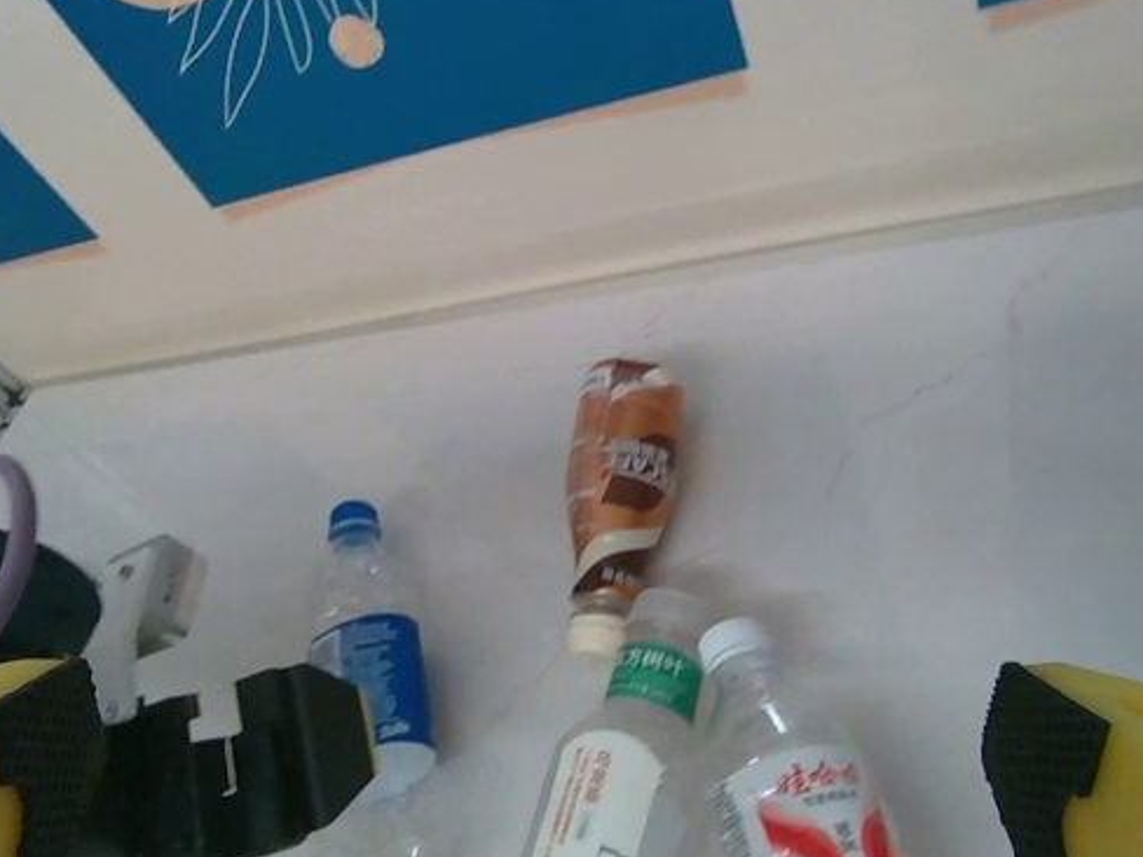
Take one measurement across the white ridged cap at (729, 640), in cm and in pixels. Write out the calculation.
Actual span ≈ 2.9 cm
Opposite edges: (702, 651), (763, 629)
Apparent span = √((763 - 702)² + (651 - 629)²) = 65 px
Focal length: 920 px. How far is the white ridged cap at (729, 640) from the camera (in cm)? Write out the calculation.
Depth = focal length × actual span / apparent span = 920 × 2.9 / 65 = 41.0 cm
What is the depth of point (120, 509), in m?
0.72
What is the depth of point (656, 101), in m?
0.57
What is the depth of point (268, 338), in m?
0.81
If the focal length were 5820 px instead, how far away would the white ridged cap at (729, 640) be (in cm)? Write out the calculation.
Depth = focal length × actual span / apparent span = 5820 × 2.9 / 65 = 259.7 cm
